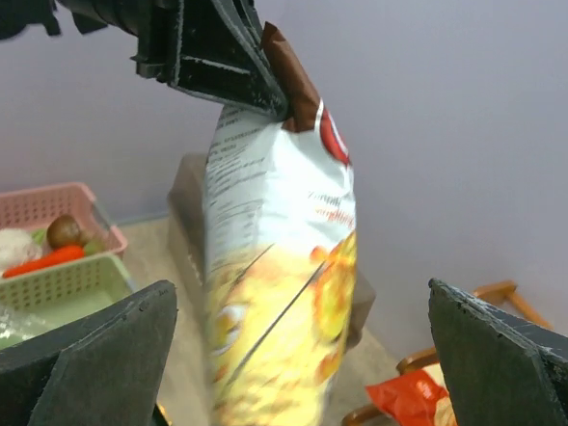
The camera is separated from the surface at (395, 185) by 29.4 inches.
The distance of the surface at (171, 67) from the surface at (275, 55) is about 2.8 inches.
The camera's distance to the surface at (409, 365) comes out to 23.2 inches.
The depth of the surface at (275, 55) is 10.7 inches.
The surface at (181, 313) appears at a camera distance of 29.9 inches.
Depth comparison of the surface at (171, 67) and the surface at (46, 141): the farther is the surface at (46, 141).
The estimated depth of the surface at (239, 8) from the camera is 10.8 inches.
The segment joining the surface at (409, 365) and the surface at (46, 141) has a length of 28.0 inches.
